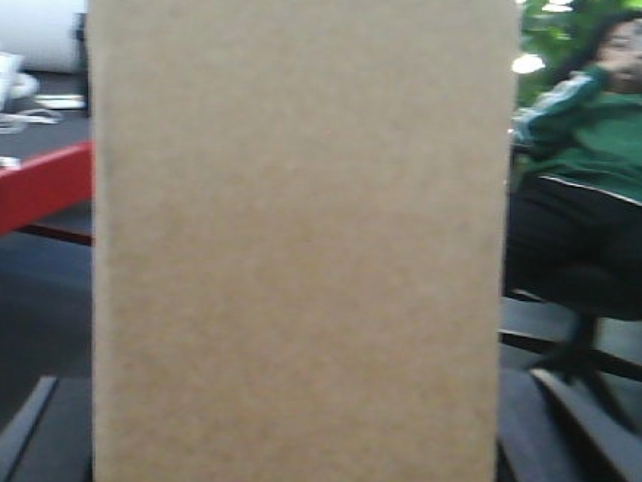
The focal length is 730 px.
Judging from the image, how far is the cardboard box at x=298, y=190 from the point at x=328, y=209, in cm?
0.4 cm
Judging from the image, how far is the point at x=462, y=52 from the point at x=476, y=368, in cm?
3.8 cm
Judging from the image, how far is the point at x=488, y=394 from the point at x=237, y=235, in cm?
3.6 cm
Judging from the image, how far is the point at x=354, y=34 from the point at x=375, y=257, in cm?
2.7 cm
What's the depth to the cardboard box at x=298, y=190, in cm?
8.9 cm
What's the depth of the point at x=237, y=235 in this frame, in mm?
89 mm
